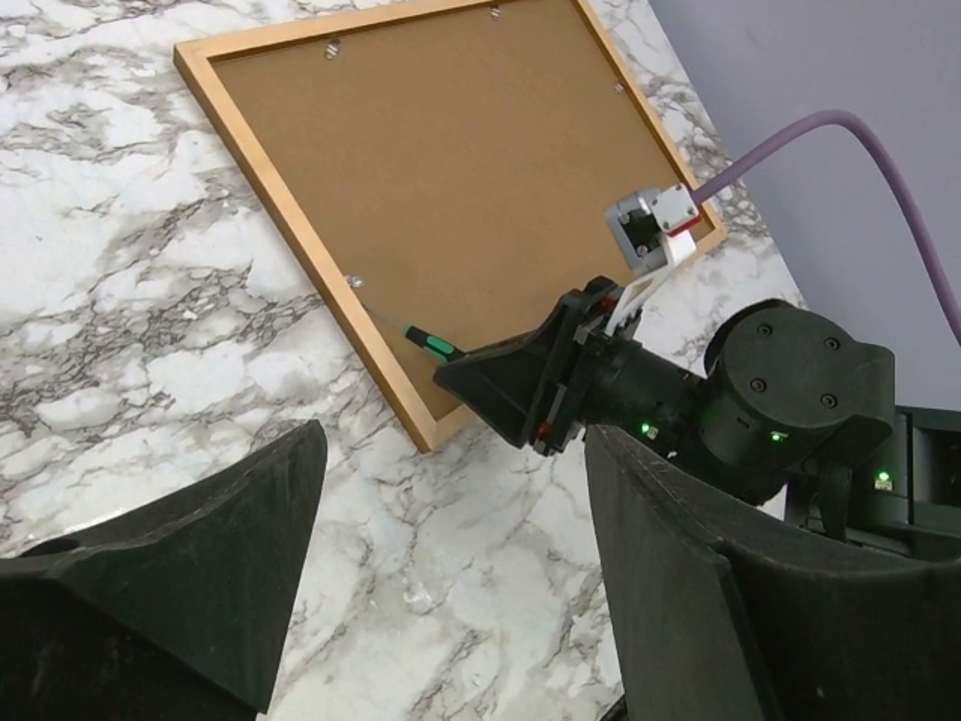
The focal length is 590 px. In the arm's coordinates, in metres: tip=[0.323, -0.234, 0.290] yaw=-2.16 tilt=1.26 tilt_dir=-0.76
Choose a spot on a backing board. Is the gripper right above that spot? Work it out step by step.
Backing board: pixel (439, 150)
Spot straight below the gripper: (276, 521)
Error right in the image ≈ 0.093 m
Error up in the image ≈ 0.306 m
Image right, in the arm's axes = (cos(yaw), sin(yaw)) = (cos(-2.16), sin(-2.16)) = (-0.556, -0.831)
Image up, in the arm's axes = (-sin(yaw), cos(yaw)) = (0.831, -0.556)
Move = error right × image right + error up × image up = 0.093 × (-0.556, -0.831) + 0.306 × (0.831, -0.556) = (0.203, -0.247) m
Goal = tip + move = (0.323, -0.234) + (0.203, -0.247) = (0.526, -0.481) m
Length of the move = √(0.203² + (-0.247)²) = 0.320 m
Lined up (within 0.02 m)? 0.320 ≥ 0.02, so no
